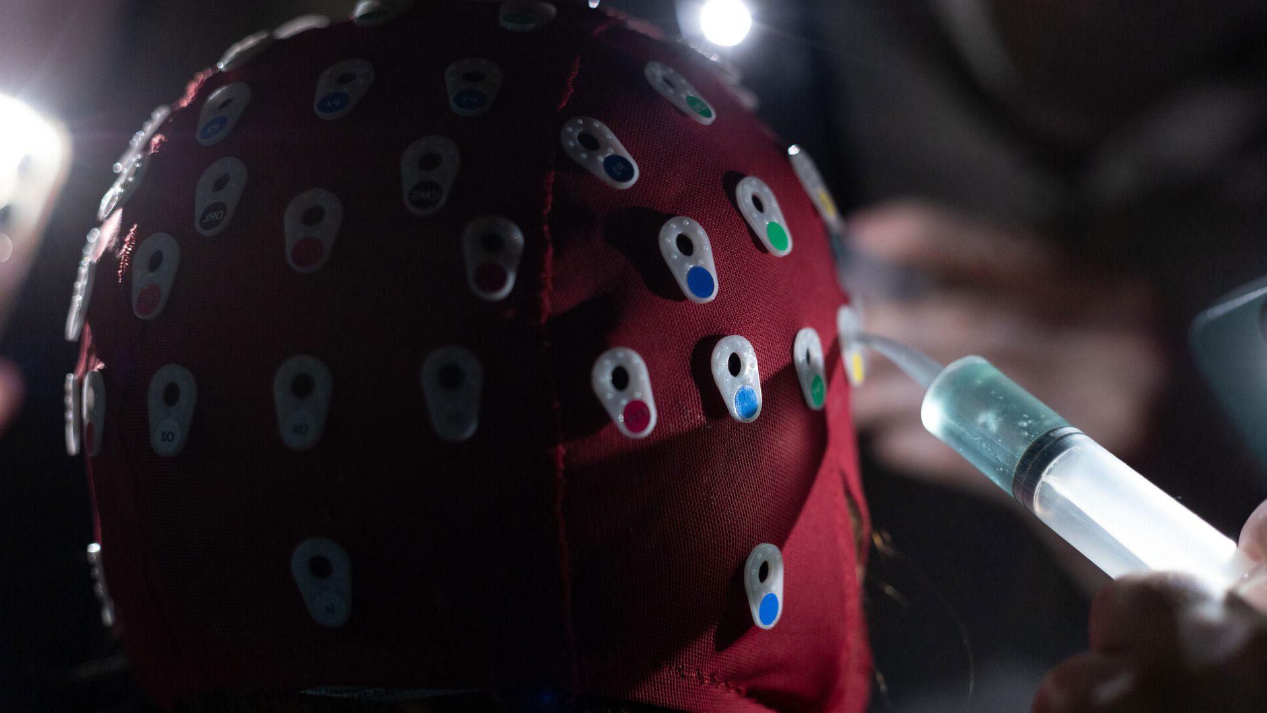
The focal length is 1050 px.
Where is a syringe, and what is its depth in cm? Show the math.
Pixel: (1063, 475)
Endpoints: (858, 334), (1231, 585)
Apparent size = √((1231 - 858)² + (585 - 334)²) = 450 px
Physical size ≈ 8.1 cm
Distance from the camera = focal length × physical size / apparent size = 1050 × 8.1 / 450 = 18.9 cm
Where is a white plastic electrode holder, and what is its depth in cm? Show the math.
Pixel: (82, 286)
Endpoints: (71, 340), (95, 228)
Apparent size = √((95 - 71)² + (340 - 228)²) = 115 px
Physical size ≈ 2.4 cm
Distance from the camera = focal length × physical size / apparent size = 1050 × 2.4 / 115 = 21.9 cm
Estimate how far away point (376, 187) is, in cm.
18.6
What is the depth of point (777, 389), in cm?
19.9
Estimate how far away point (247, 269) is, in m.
0.19
